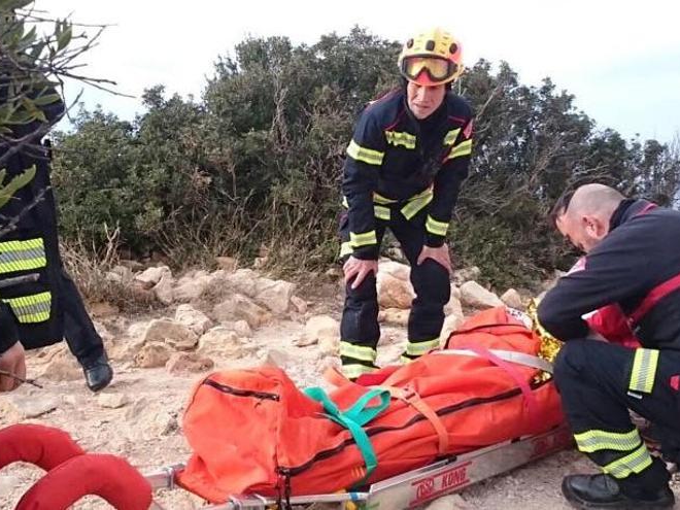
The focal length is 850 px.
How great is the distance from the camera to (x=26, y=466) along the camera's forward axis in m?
3.52

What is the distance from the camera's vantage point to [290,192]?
7598mm

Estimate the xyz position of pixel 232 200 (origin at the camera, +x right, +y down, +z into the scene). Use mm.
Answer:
(-1006, -510, 7920)

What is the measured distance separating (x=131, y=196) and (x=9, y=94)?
5.88 metres

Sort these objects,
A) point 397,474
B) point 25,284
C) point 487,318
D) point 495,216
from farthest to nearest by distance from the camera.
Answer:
point 495,216
point 487,318
point 397,474
point 25,284

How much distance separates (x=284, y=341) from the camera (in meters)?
5.68

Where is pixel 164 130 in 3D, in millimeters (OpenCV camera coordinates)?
(-1741, -1236, 8384)

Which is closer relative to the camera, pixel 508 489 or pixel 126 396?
pixel 508 489

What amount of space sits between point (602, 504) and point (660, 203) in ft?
24.4

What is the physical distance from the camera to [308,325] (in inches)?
228

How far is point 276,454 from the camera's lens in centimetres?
291

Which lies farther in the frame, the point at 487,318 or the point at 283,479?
the point at 487,318

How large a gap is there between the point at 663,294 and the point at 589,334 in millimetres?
374

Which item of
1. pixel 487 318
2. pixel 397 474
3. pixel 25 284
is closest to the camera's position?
pixel 25 284

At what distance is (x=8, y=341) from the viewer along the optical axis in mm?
2043

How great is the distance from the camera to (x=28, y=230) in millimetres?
2761

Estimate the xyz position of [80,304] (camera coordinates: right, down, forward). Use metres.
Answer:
(-1.32, 0.25, 4.28)

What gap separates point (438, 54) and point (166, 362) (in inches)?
91.2

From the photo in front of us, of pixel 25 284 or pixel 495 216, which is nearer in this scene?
pixel 25 284

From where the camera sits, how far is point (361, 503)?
3.00 metres

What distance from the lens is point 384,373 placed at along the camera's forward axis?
3.79 meters

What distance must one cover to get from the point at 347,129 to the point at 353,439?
18.0ft

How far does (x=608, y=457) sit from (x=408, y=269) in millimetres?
3577
